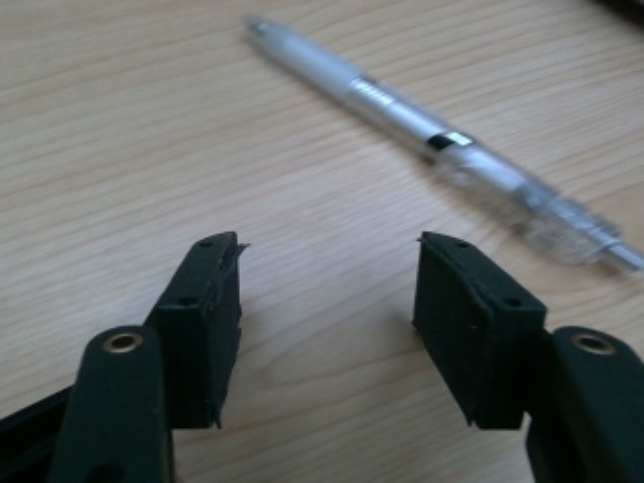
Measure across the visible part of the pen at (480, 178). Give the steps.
Physical size ≈ 14.1 cm
Endpoints: (250, 36), (635, 273)
Size in pixels = sqrt((635 - 250)^2 + (273 - 36)^2) = 452 px
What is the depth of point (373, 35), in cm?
16.7
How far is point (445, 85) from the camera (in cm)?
15.4
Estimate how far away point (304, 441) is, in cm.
9.8
